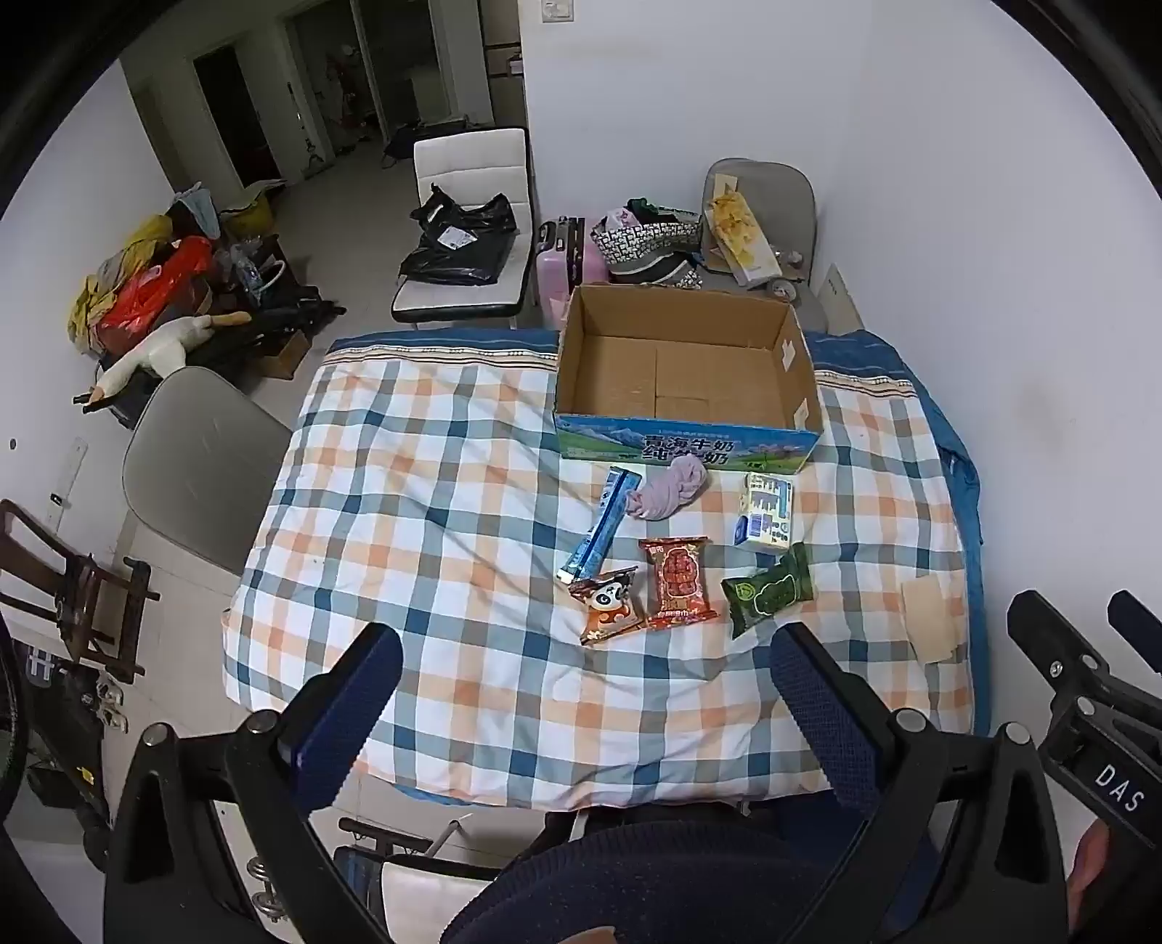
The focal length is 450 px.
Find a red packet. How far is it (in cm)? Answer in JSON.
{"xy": [677, 580], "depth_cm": 50.9}
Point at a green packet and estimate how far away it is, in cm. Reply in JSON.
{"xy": [770, 588], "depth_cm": 48.0}
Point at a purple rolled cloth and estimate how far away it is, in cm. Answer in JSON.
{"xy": [667, 490], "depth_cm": 54.7}
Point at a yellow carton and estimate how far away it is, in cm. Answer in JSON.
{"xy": [764, 512], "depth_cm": 52.0}
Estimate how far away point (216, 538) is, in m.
0.73
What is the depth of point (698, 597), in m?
0.50
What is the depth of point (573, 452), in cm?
58.6
